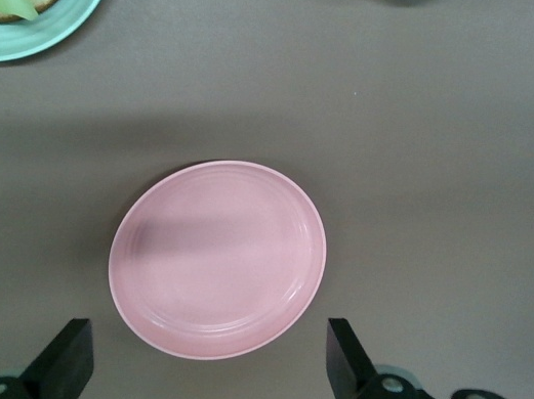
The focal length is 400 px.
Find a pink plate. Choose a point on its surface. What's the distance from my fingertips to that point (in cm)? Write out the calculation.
Where the fingertips would meet: pixel (210, 327), depth ≈ 16.4 cm
Pink plate: pixel (217, 255), depth ≈ 37.8 cm
Ahead = object depth - fingertip depth = 37.8 - 16.4 = 21.4 cm
Right of the fingertips ≈ -0.7 cm
Down from the fingertips ≈ 1.2 cm
Straight-line distance = √(ahead² + right² + down²) = √(21.4² + (-0.7)² + 1.2²) = 21.4 cm
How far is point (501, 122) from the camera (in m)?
0.409
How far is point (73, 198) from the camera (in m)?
0.336
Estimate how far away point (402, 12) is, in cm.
35.4
